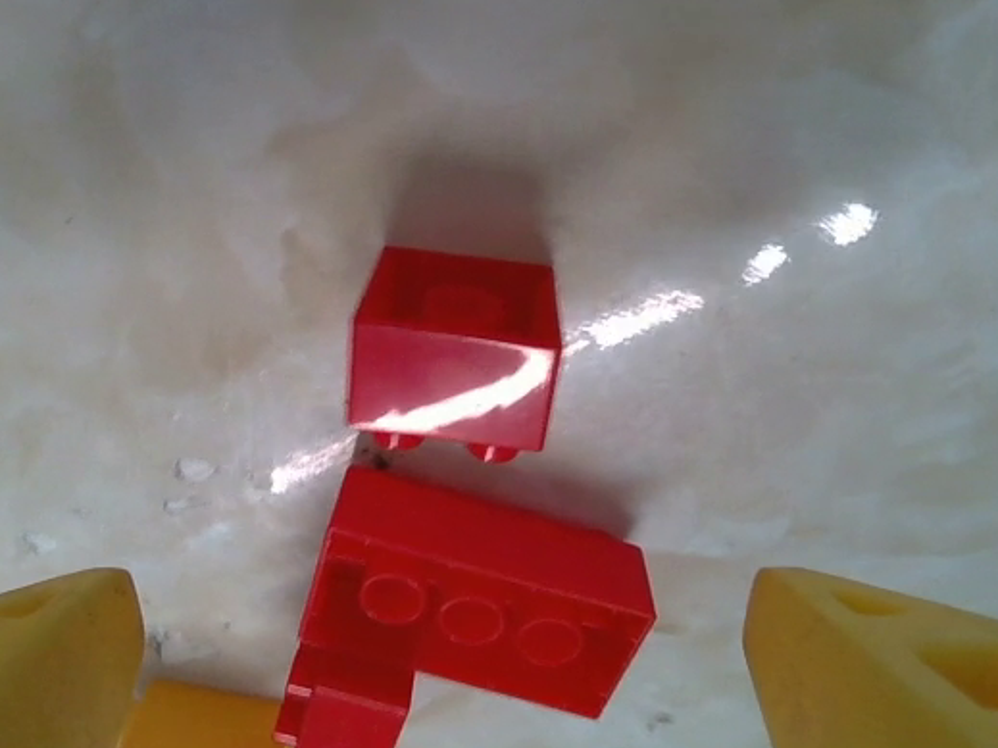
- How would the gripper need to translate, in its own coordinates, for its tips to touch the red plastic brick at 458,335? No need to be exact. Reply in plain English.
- Looks like 0.00 m to the right, 0.02 m up and 0.03 m forward.
